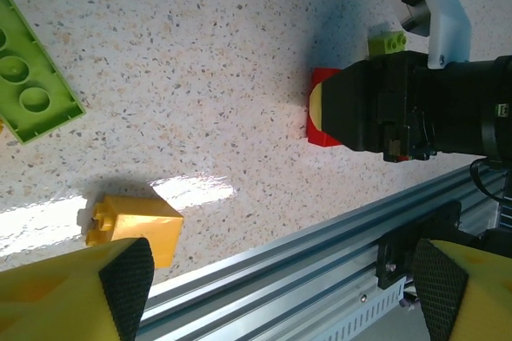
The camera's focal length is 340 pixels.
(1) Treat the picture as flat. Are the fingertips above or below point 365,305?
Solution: above
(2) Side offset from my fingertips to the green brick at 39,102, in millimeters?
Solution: left 118 mm
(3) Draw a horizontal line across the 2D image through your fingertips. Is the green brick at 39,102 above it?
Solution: yes
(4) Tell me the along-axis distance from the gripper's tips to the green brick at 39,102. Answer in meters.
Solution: about 0.081 m
